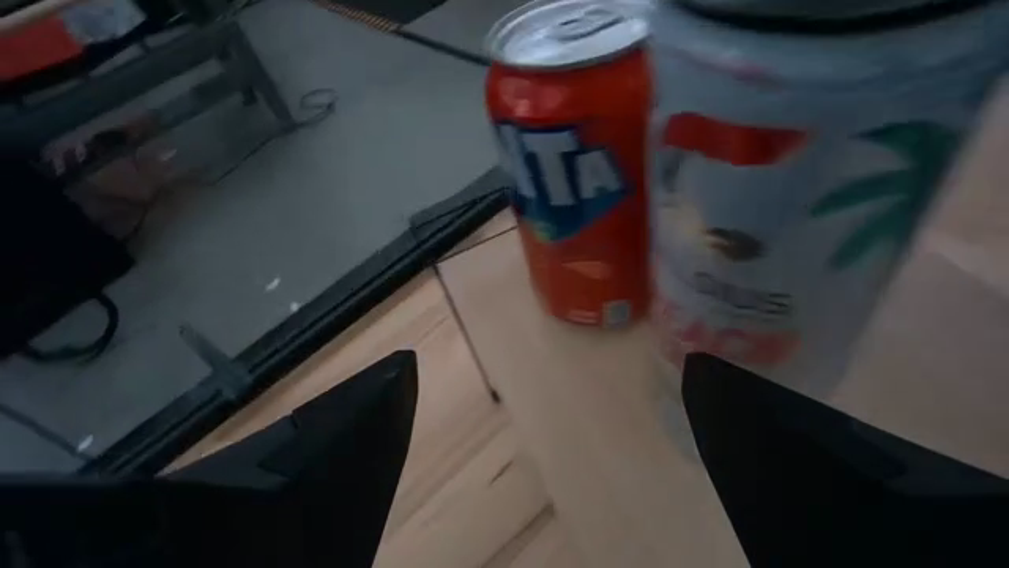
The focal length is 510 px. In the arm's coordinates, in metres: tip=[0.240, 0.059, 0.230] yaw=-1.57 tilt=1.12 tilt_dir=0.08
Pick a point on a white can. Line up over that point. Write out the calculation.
White can: pixel (811, 123)
Spot straight below the gripper: (579, 529)
Offset right in the image ≈ 0.044 m
Offset up in the image ≈ 0.008 m
Image right, in the arm's axes = (cos(yaw), sin(yaw)) = (cos(-1.57), sin(-1.57)) = (0.001, -1.000)
Image up, in the arm's axes = (-sin(yaw), cos(yaw)) = (1.000, 0.001)
Move = offset right * image right + offset up * image up = 0.044 * (0.001, -1.000) + 0.008 * (1.000, 0.001) = (0.008, -0.044) m
Goal = tip + move = (0.240, 0.059) + (0.008, -0.044) = (0.248, 0.015) m
Distance to move = sqrt(0.008^2 + (-0.044)^2) = 0.045 m
Lined up to begin with (within 0.02 m)? 0.045 >= 0.02, so no
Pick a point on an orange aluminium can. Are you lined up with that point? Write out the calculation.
Orange aluminium can: pixel (569, 79)
Spot straight below the gripper: (579, 529)
Offset right in the image ≈ 0.012 m
Offset up in the image ≈ 0.082 m
Image right, in the arm's axes = (cos(yaw), sin(yaw)) = (cos(-1.57), sin(-1.57)) = (0.001, -1.000)
Image up, in the arm's axes = (-sin(yaw), cos(yaw)) = (1.000, 0.001)
Move = offset right * image right + offset up * image up = 0.012 * (0.001, -1.000) + 0.082 * (1.000, 0.001) = (0.082, -0.012) m
Goal = tip + move = (0.240, 0.059) + (0.082, -0.012) = (0.322, 0.047) m
Distance to move = sqrt(0.082^2 + (-0.012)^2) = 0.083 m
Lined up (within 0.02 m)? 0.083 >= 0.02, so no
